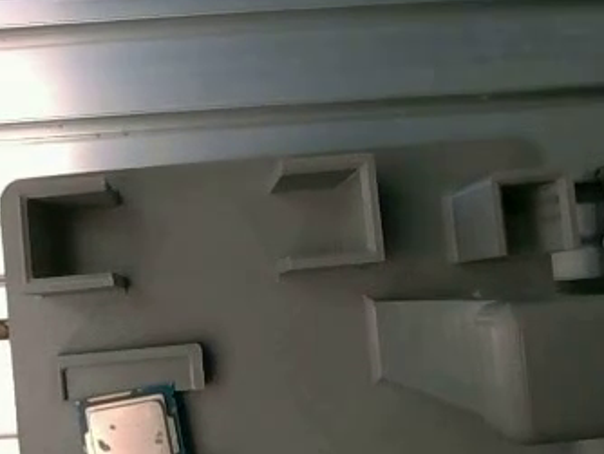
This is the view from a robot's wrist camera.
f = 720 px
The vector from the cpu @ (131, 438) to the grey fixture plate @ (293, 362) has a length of 70 millimeters.
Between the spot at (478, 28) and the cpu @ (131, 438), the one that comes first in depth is the cpu @ (131, 438).
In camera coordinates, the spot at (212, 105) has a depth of 295 millimeters.
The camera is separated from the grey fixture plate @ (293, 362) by 283 millimeters.
